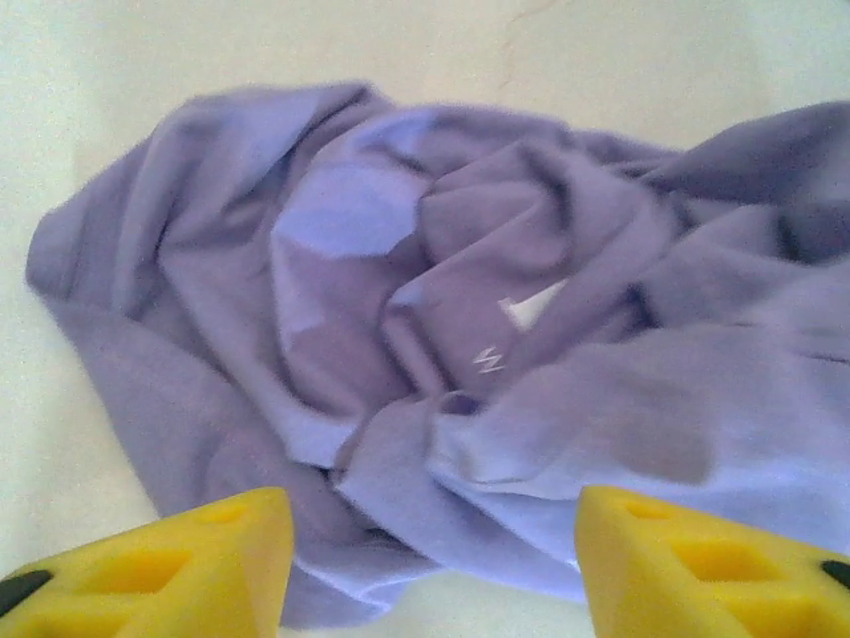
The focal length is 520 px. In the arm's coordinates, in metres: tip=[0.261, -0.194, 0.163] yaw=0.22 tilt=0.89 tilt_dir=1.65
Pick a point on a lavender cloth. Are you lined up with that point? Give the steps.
Lavender cloth: pixel (432, 319)
Going straight down, the gripper lands at: (387, 536)
Offset right in the picture ≈ 0.016 m
Offset up in the picture ≈ 0.084 m
Picture right, in the arm's axes = (cos(yaw), sin(yaw)) = (cos(0.22), sin(0.22)) = (0.976, 0.218)
Picture up, in the arm's axes = (-sin(yaw), cos(yaw)) = (-0.218, 0.976)
Move = offset right * picture right + offset up * picture up = 0.016 * (0.976, 0.218) + 0.084 * (-0.218, 0.976) = (-0.003, 0.085) m
New position = tip + move = (0.261, -0.194) + (-0.003, 0.085) = (0.258, -0.109) m
Length of the move = sqrt((-0.003)^2 + 0.085^2) = 0.085 m
Lined up (within 0.02 m)? 0.085 >= 0.02, so no
